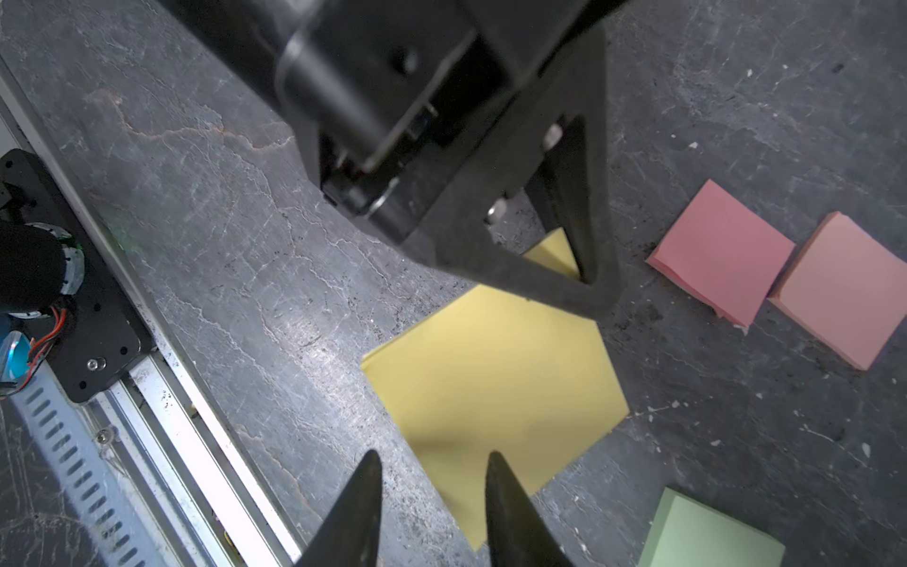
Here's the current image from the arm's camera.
After spinning the image half a turn, is the pink page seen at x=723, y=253 on the left-hand side? -> Yes
If you cut the picture in two and binned the half without the pink page, which half, right or left, did you bin? -> Left
